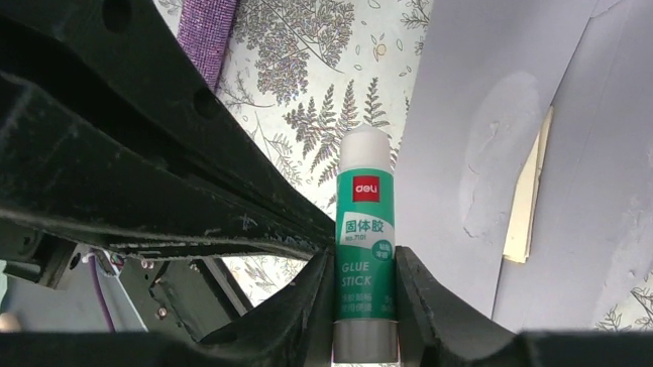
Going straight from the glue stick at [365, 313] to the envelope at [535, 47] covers twenty centimetres.
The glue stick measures two centimetres across.
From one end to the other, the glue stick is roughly eight centimetres.
